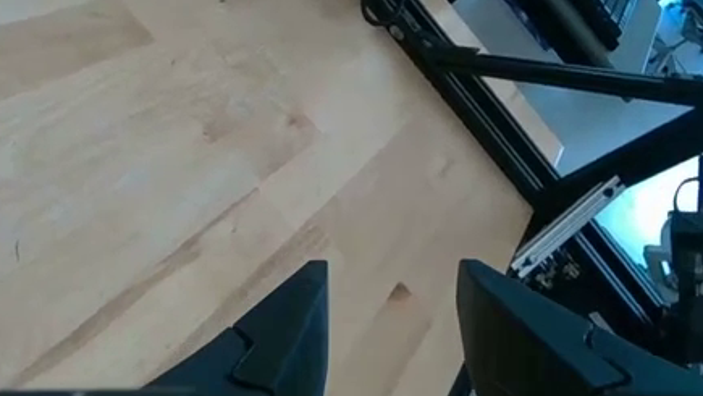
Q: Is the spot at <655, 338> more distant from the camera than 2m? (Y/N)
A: N
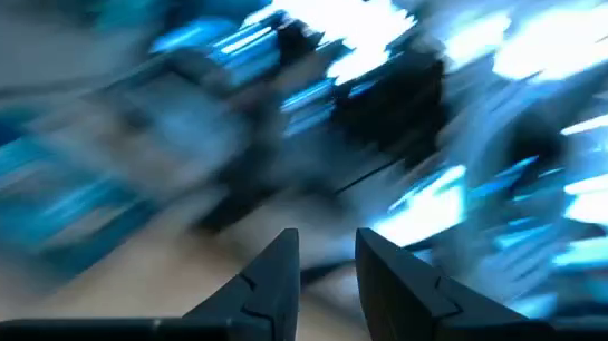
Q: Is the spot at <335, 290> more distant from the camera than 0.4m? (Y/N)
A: Y
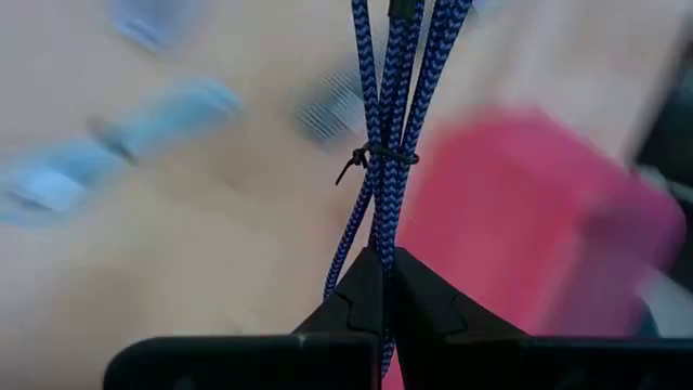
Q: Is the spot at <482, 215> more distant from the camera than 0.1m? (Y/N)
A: Y
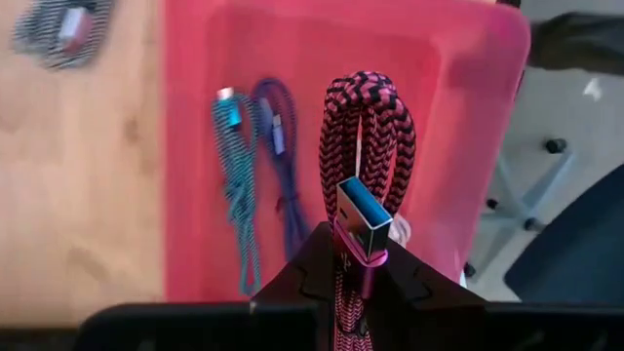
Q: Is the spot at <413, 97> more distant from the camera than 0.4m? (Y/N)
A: N
